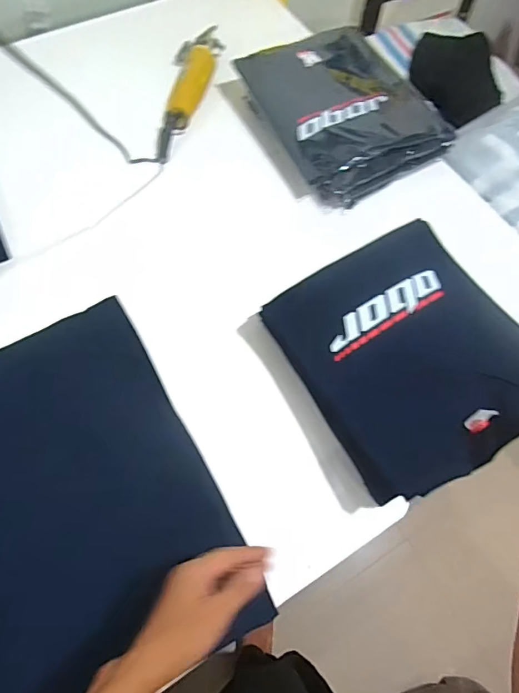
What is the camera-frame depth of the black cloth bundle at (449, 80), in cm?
102.9
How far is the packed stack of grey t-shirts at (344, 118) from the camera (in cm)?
84.9
